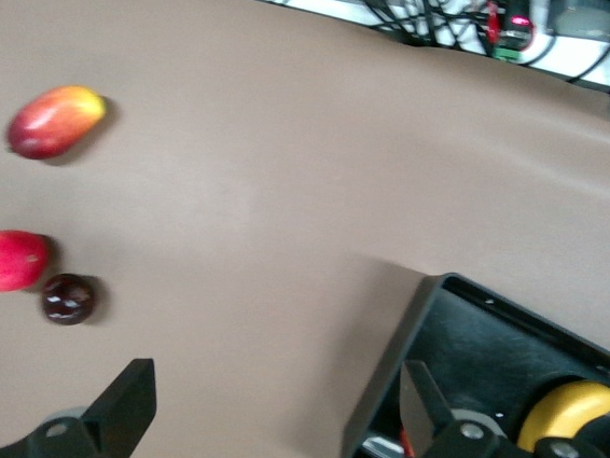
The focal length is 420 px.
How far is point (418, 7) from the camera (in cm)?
49.9
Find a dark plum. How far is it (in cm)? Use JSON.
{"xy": [69, 299], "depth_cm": 47.4}
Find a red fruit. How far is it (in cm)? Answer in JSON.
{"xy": [4, 261], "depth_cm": 46.4}
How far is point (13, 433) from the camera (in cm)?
52.0
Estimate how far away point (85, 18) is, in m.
0.538
